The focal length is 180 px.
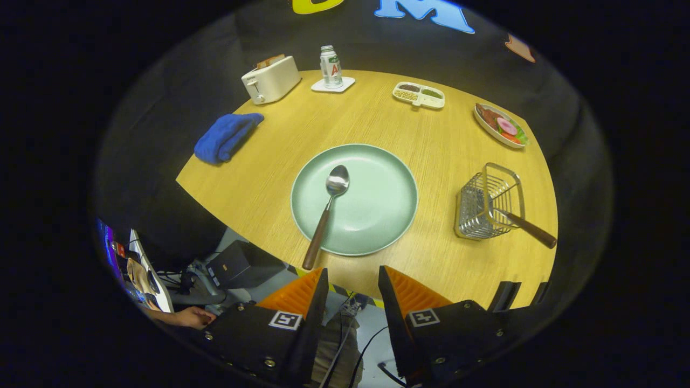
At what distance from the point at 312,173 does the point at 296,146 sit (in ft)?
0.382

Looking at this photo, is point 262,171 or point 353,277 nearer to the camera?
point 353,277

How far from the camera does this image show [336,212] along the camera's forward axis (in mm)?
290

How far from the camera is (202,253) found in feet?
3.153

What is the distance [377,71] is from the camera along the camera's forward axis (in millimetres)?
541

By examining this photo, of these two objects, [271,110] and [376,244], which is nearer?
[376,244]

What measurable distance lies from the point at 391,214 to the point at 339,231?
8.8cm

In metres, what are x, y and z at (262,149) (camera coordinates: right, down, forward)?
(-0.215, -0.146, 0.381)

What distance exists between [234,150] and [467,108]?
0.717m

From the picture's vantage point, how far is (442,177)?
303mm

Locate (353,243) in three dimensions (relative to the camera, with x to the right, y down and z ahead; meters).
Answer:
(0.007, 0.074, 0.259)

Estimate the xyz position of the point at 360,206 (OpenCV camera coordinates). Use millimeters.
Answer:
(18, 11, 292)

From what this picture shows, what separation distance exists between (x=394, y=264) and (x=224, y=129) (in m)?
0.533

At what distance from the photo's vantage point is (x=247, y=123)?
379 mm

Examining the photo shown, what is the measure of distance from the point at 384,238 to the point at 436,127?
0.335 metres

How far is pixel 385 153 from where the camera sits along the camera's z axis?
306mm

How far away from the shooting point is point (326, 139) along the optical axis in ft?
1.217

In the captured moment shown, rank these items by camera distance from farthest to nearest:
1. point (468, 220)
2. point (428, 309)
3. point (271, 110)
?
point (271, 110)
point (468, 220)
point (428, 309)

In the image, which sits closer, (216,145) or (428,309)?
(428,309)

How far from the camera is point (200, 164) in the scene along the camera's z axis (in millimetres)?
402

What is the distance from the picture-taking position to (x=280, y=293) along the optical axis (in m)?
0.096

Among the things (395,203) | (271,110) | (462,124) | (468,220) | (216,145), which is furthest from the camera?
(271,110)
